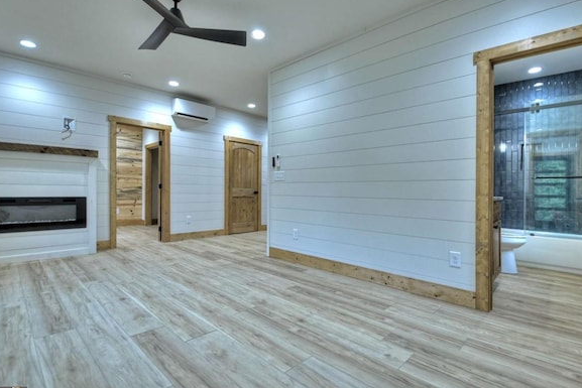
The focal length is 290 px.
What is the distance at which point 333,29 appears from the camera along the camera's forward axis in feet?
10.4

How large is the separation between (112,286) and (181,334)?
1372mm

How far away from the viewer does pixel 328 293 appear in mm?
2701

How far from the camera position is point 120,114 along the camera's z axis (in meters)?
4.67

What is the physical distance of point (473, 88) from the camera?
2.44 metres

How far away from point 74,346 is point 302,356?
55.0 inches

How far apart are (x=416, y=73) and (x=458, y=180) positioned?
1.11 metres

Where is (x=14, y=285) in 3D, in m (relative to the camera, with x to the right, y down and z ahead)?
(-2.75, 0.91, 2.78)

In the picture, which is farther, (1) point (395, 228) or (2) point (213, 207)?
(2) point (213, 207)

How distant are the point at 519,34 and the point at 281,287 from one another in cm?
294

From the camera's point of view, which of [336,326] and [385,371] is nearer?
[385,371]

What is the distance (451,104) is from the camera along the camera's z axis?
8.40 feet

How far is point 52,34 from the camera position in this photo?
3227 mm

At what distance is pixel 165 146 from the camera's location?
5.17 metres

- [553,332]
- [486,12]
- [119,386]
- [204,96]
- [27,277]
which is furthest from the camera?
[204,96]

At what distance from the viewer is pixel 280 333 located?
1.93m

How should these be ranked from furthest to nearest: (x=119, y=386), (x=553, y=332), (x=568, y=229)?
1. (x=568, y=229)
2. (x=553, y=332)
3. (x=119, y=386)

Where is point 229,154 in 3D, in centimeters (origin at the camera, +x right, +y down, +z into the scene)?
(-133, -85, 610)

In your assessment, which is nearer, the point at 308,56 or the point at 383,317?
the point at 383,317

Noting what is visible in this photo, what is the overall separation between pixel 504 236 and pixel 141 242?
5.63 m

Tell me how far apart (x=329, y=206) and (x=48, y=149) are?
3.93 meters

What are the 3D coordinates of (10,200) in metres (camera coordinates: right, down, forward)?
(-3.68, 0.08, 3.67)

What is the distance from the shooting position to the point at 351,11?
9.35 ft
